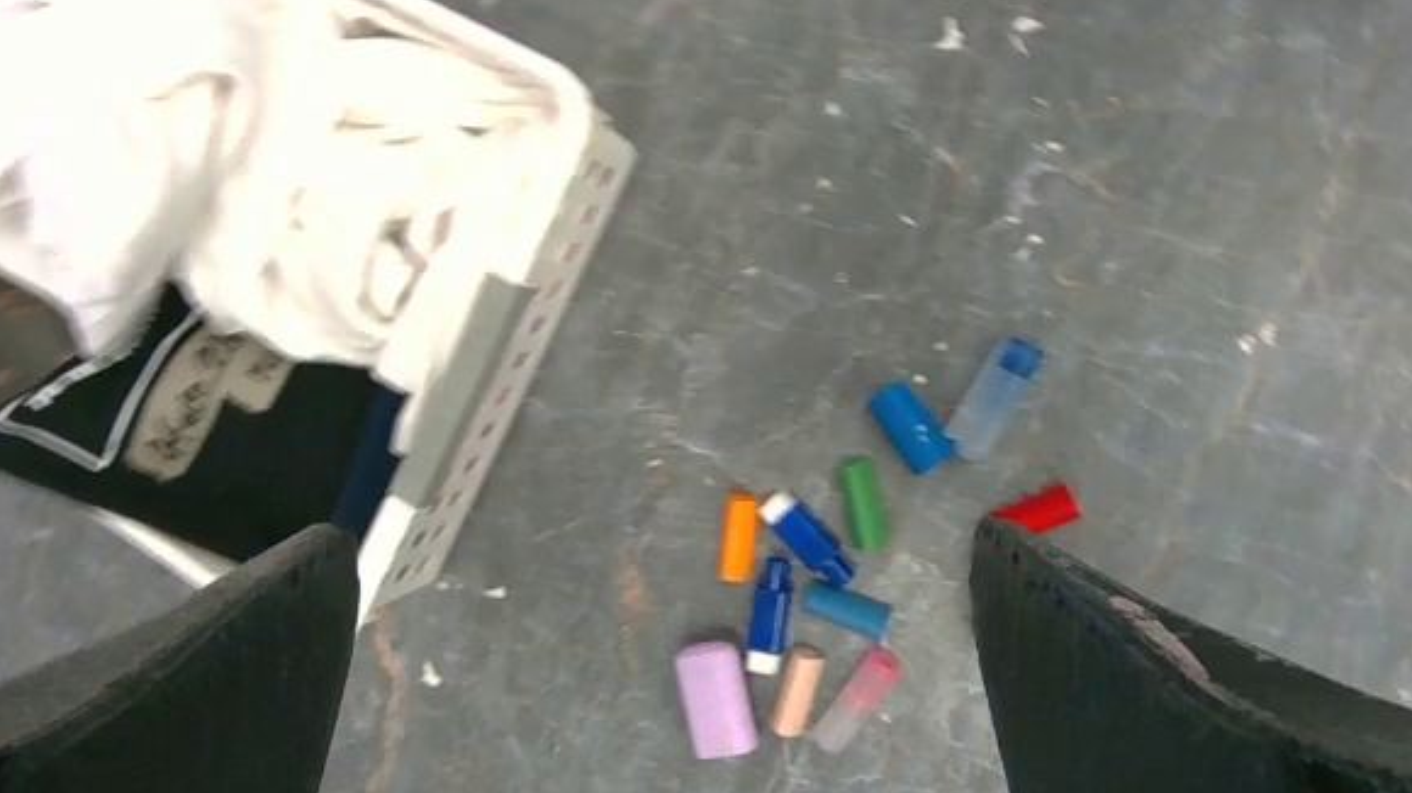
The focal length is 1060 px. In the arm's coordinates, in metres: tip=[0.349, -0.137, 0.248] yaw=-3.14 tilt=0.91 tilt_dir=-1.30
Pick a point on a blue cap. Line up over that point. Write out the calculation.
Blue cap: at (911, 426)
Where the gripper would land: (882, 449)
Error right in the image ≈ 0.012 m
Error up in the image ≈ 0.009 m
Image right, in the arm's axes = (cos(yaw), sin(yaw)) = (cos(-3.14), sin(-3.14)) = (-1.000, -0.002)
Image up, in the arm's axes = (-sin(yaw), cos(yaw)) = (0.002, -1.000)
Move = error right × image right + error up × image up = 0.012 × (-1.000, -0.002) + 0.009 × (0.002, -1.000) = (-0.012, -0.009) m
Goal = tip + move = (0.349, -0.137) + (-0.012, -0.009) = (0.337, -0.146) m
Length of the move = √((-0.012)² + (-0.009)²) = 0.015 m
Lined up before moving (within 0.02 m)? 0.015 < 0.02, so yes
